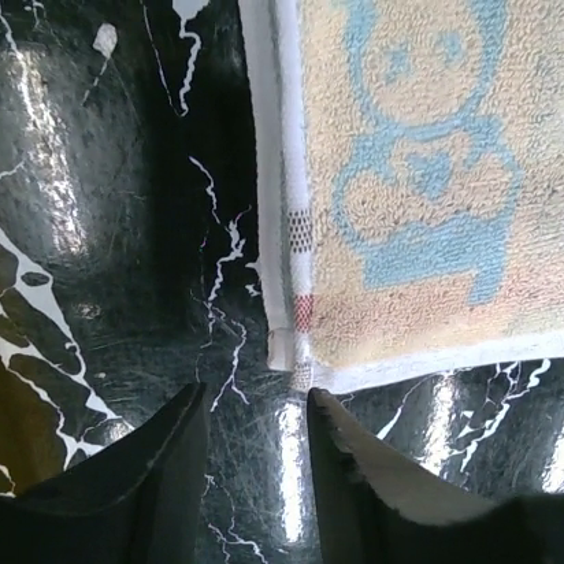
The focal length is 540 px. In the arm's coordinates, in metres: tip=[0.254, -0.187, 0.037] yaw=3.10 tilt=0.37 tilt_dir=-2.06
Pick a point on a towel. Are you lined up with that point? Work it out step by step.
Towel: at (479, 167)
Where the gripper would land: (244, 348)
Offset right in the image: about 0.056 m
Offset up in the image: about 0.061 m
Image right, in the arm's axes = (cos(yaw), sin(yaw)) = (cos(3.10), sin(3.10)) = (-0.999, 0.042)
Image up, in the arm's axes = (-sin(yaw), cos(yaw)) = (-0.042, -0.999)
Move = offset right * image right + offset up * image up = 0.056 * (-0.999, 0.042) + 0.061 * (-0.042, -0.999) = (-0.059, -0.059) m
Goal = tip + move = (0.254, -0.187) + (-0.059, -0.059) = (0.195, -0.246) m
Distance to move = sqrt((-0.059)^2 + (-0.059)^2) = 0.083 m
Lined up (within 0.02 m)? 0.083 >= 0.02, so no
